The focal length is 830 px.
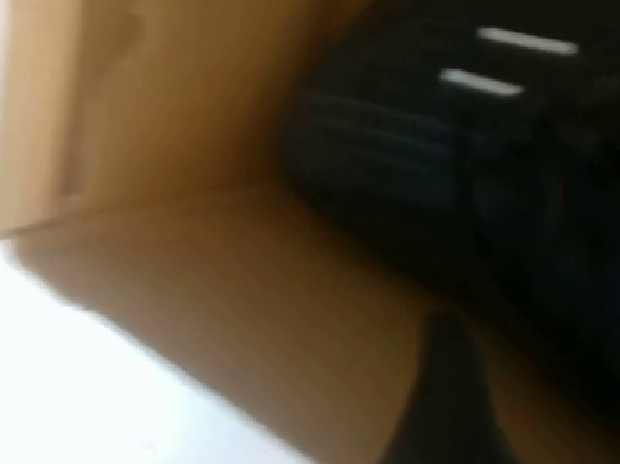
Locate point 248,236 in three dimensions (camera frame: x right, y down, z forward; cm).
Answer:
(-1.8, 0.1, 24.7)

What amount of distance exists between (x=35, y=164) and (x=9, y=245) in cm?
2.2

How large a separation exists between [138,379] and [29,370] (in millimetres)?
84

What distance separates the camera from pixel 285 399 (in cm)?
18.0

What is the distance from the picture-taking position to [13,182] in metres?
0.217

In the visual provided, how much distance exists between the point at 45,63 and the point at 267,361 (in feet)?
0.309

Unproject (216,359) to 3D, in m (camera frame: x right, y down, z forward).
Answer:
(-0.021, 0.029, 0.190)

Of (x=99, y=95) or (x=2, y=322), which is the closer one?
(x=99, y=95)

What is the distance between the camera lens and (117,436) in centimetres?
41.0

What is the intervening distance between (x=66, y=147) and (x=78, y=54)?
0.025 meters

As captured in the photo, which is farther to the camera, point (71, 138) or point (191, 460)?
point (191, 460)

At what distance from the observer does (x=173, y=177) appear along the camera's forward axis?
256 millimetres

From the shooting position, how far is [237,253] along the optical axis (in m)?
0.237

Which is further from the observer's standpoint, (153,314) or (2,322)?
(2,322)

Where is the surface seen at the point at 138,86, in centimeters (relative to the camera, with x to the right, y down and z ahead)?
(-4.8, -4.1, 23.5)

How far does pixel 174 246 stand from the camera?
0.770 feet

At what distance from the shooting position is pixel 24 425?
0.457 metres

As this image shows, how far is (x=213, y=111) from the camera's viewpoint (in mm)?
260

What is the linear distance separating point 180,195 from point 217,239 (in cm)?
2.7

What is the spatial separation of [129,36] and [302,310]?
8.8 cm

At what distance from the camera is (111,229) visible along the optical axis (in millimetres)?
238
